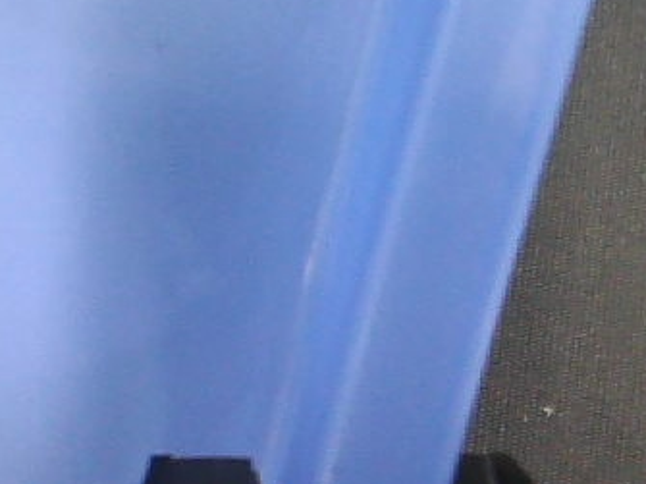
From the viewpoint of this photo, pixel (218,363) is 145 mm away.
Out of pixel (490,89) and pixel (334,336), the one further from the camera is pixel (334,336).
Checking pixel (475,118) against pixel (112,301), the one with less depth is pixel (475,118).
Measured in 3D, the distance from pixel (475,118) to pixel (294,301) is 62 mm.
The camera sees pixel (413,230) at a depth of 97 mm.
